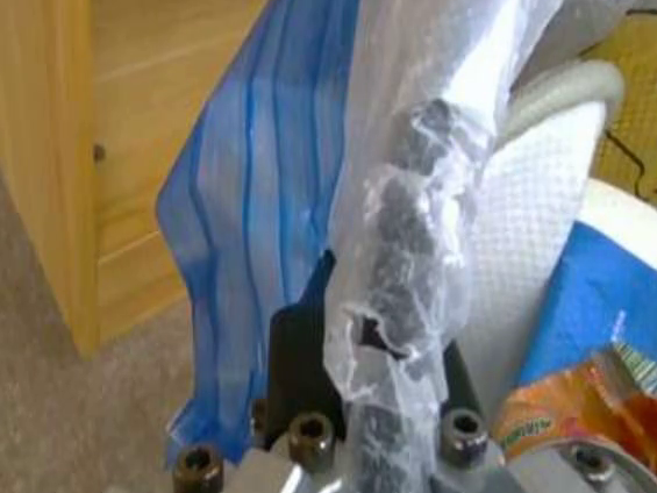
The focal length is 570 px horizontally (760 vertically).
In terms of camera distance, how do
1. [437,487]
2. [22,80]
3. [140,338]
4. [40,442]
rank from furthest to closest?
[140,338]
[40,442]
[22,80]
[437,487]

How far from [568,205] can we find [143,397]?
34.7 centimetres

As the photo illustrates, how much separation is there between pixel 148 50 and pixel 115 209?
5.26 inches

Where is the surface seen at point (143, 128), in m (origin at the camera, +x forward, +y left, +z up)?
(0.436, 0.143, 0.068)

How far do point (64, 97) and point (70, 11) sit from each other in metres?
0.041

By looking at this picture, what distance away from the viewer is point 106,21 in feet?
1.565

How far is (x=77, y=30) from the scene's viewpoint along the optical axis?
274mm

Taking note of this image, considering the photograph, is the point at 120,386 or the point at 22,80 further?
the point at 120,386

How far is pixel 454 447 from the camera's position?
0.098m

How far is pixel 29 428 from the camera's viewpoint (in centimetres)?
39.7

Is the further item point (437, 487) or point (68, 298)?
point (68, 298)

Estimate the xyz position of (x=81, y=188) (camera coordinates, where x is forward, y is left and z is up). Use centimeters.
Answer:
(33.4, 14.7, 2.6)

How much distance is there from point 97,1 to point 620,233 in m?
0.443

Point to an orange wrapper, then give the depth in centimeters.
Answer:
(576, 406), 15.5 centimeters

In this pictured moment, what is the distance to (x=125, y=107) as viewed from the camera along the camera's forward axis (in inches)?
17.27

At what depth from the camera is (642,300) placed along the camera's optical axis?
0.614ft

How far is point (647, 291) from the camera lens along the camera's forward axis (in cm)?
18.9

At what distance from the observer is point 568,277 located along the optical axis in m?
0.183
